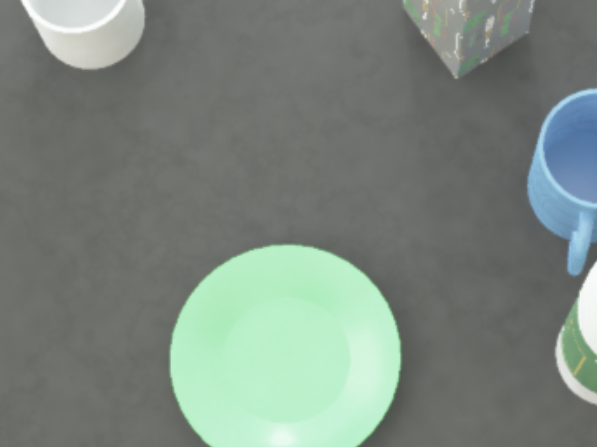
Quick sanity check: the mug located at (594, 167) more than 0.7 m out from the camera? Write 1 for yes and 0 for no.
1
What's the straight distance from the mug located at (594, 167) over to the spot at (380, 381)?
0.22 m
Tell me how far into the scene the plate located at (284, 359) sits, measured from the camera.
1.28 m
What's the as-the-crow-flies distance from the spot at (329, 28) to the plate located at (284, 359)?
0.25 m
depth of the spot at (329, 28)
1.34 m
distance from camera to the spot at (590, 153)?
1.30 m
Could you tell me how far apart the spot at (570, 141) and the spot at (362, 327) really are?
0.21 m
